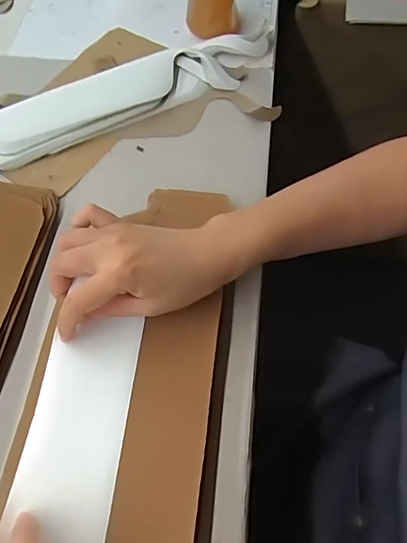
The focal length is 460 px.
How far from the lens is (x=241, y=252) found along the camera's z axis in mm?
358

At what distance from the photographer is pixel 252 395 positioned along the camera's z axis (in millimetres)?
371

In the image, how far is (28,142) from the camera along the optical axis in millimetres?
456

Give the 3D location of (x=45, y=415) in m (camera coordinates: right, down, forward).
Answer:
(-0.118, 0.106, 0.347)

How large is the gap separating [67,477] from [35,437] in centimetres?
3.8

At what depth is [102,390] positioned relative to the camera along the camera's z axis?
0.35 meters

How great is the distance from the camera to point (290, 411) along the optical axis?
50.4 centimetres

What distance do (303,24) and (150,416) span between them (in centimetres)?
56.5

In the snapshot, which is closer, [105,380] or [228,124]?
[105,380]

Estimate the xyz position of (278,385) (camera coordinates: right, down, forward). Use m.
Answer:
(0.079, 0.120, 0.521)

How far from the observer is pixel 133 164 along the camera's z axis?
474 mm

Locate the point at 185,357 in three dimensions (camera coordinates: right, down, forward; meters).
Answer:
(-0.015, 0.064, 0.360)

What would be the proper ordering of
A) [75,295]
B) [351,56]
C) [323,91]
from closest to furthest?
[75,295] → [351,56] → [323,91]

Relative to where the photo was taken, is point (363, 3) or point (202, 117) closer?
point (202, 117)

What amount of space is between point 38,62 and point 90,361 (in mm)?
392

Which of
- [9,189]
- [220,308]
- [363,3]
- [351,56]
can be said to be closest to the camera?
[220,308]

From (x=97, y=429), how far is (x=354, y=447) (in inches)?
9.28

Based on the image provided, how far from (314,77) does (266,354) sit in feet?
1.55

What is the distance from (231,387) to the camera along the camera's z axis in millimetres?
371

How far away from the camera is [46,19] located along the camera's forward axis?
0.55m

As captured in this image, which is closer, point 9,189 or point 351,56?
point 9,189

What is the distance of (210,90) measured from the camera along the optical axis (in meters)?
0.50

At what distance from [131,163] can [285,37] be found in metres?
0.36
